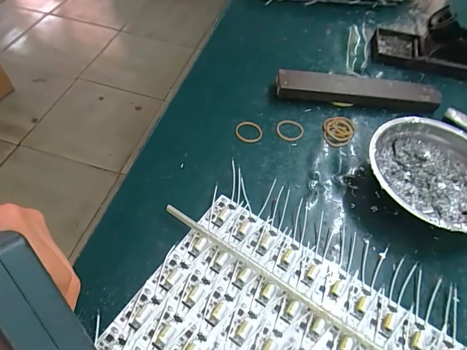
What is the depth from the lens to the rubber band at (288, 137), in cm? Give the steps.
Edges: (276, 130), (304, 130)
Actual size across the line of sight: about 3.1 cm
Size in pixels = 304 - 276 = 28 px
Focal length: about 340 px
Depth = focal length * actual size / size in pixels = 340 * 3.1 / 28 = 37.6 cm
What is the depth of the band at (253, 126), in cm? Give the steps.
Edges: (234, 132), (262, 132)
Actual size across the line of sight: about 3.1 cm
Size in pixels = 262 - 234 = 28 px
Depth = focal length * actual size / size in pixels = 340 * 3.1 / 28 = 37.6 cm
